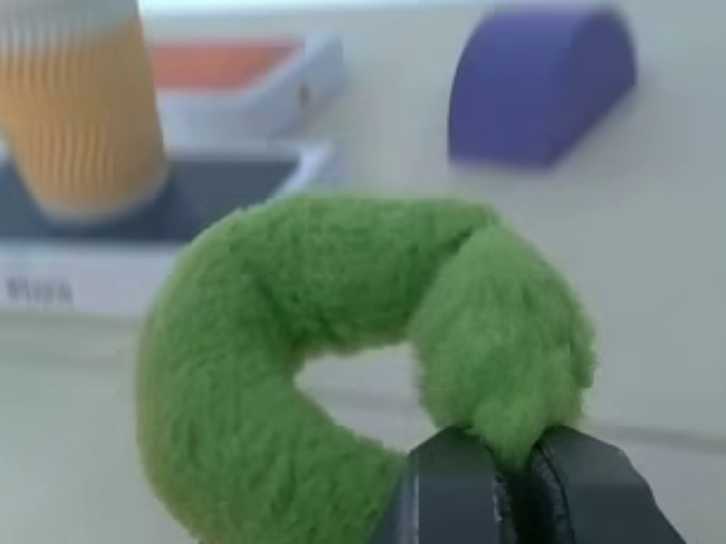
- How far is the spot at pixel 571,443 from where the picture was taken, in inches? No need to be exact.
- 3 inches
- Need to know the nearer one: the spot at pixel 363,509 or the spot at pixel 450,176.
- the spot at pixel 363,509
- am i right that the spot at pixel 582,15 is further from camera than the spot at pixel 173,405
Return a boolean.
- true
